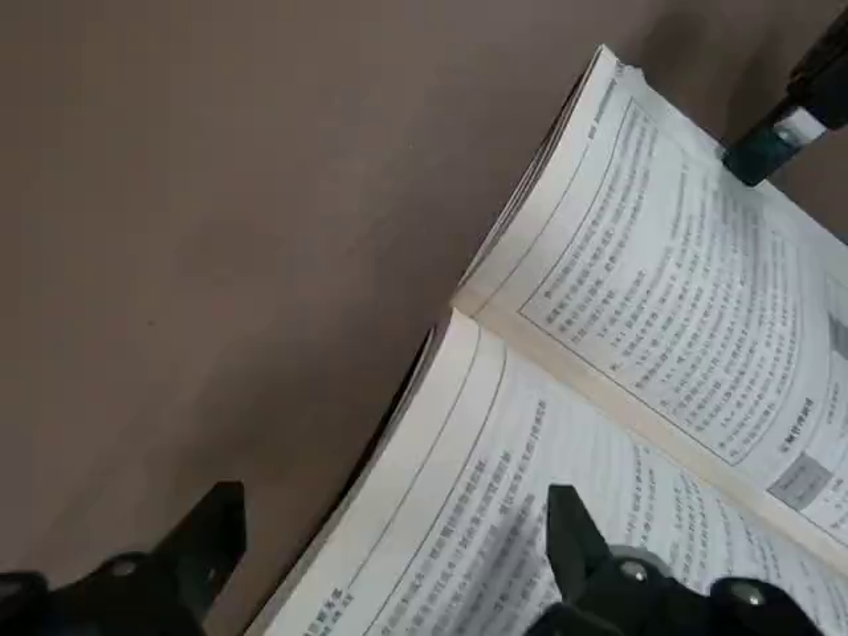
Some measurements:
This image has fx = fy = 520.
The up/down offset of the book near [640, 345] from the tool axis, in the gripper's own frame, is 0.036m up.
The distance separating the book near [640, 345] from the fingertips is 0.113m.
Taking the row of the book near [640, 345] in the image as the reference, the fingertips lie below it.
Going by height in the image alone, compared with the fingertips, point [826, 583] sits lower.
